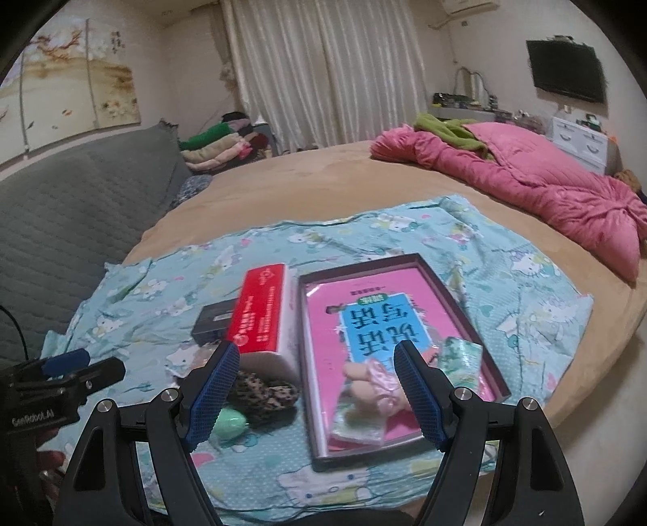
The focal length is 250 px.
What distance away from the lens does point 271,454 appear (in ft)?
0.758

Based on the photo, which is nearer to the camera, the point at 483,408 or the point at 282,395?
the point at 483,408

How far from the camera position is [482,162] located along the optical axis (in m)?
0.685

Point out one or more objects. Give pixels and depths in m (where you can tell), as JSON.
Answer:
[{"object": "dark-rimmed tray", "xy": [445, 291], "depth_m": 0.354}, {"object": "green wrapped packet", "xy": [461, 359], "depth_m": 0.230}, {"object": "pink quilt", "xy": [525, 189], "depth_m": 0.513}, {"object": "pink plush toy", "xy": [372, 384], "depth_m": 0.215}, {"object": "grey headboard", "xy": [72, 218]}]

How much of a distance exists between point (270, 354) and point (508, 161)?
1003mm

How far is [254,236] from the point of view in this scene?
67.3cm

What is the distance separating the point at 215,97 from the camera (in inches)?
81.79

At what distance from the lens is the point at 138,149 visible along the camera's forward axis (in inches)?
41.13

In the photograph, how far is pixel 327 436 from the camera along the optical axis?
0.234 meters

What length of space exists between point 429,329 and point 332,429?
20.1 centimetres

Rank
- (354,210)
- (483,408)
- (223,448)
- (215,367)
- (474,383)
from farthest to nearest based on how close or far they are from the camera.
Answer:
(354,210) → (223,448) → (474,383) → (215,367) → (483,408)

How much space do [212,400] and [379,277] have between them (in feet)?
1.283

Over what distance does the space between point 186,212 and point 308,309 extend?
3.092ft

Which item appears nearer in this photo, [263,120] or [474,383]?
[474,383]

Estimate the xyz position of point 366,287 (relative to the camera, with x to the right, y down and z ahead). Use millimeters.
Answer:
(83, 18, 427)

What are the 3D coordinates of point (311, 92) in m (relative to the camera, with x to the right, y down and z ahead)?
(-0.084, -2.056, 2.232)

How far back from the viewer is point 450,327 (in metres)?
0.326

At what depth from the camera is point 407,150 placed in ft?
3.149
